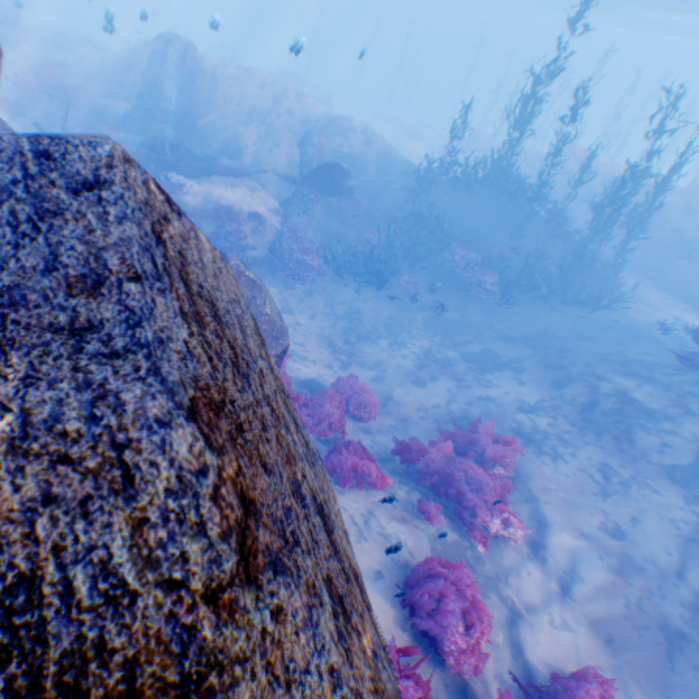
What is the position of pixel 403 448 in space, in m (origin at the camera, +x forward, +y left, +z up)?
(9.64, -0.97, -1.87)

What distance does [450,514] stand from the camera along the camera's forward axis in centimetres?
839

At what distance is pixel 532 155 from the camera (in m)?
31.3

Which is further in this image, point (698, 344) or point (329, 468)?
point (698, 344)

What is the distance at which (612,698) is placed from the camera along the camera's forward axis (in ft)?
20.9

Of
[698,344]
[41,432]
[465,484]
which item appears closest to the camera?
[41,432]

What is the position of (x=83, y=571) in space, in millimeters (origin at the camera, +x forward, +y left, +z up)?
(1124, 629, -523)

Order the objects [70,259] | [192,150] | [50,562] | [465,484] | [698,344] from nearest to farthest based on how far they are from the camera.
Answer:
1. [50,562]
2. [70,259]
3. [465,484]
4. [698,344]
5. [192,150]

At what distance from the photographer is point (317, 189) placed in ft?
59.7

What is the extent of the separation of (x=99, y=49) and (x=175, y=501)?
3248 centimetres

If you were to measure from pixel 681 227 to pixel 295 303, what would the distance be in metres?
18.2

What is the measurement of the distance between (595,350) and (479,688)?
10851mm

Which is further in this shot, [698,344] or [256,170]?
[256,170]

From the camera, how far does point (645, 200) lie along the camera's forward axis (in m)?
17.3

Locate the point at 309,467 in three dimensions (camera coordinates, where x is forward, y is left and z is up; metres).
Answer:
(2.42, 0.20, -0.57)

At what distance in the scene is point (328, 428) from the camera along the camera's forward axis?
9956 mm

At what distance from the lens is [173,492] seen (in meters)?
1.29

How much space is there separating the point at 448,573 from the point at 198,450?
5.53m

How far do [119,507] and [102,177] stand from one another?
1213mm

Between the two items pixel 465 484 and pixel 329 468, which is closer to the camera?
pixel 329 468

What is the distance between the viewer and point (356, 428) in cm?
1062

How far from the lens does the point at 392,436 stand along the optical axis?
35.1 feet

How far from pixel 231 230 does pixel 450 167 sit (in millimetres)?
9216
